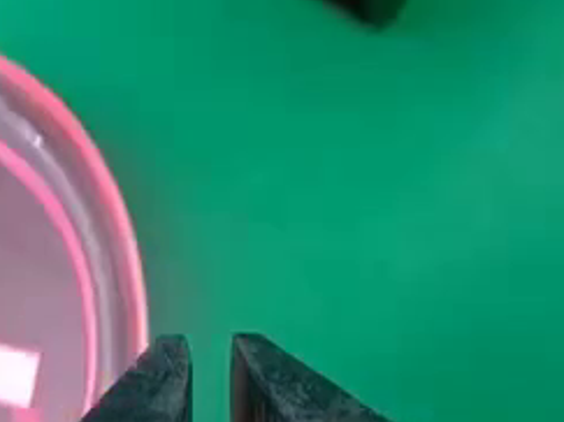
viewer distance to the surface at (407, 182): 7 in.
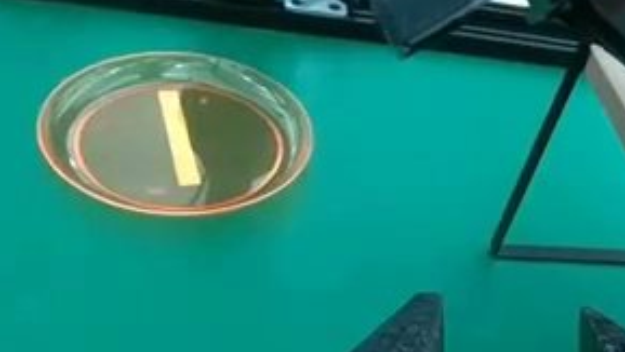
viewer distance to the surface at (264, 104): 19 in.
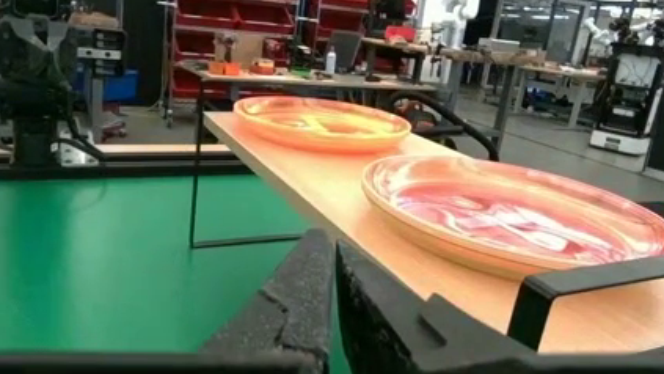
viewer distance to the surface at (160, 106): 173 in.
